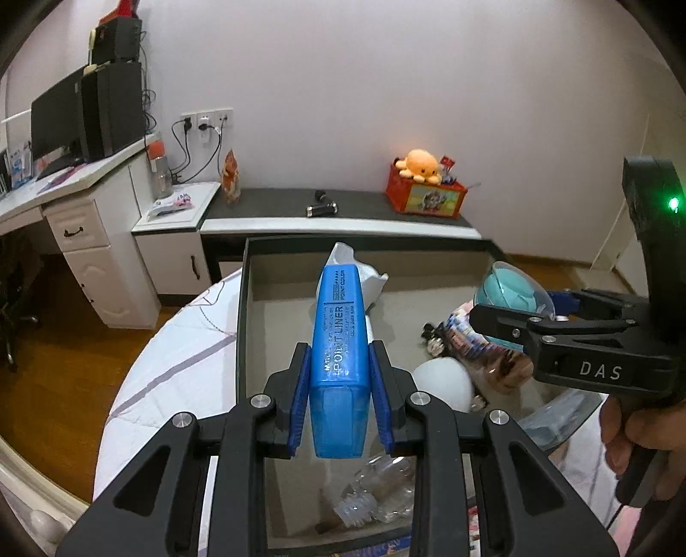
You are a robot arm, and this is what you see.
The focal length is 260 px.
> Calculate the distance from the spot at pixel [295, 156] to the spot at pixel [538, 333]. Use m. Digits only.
1.177
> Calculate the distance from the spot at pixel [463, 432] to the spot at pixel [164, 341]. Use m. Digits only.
0.233
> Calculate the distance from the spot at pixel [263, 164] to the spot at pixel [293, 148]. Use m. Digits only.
0.155
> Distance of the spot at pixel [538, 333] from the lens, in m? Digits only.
0.101
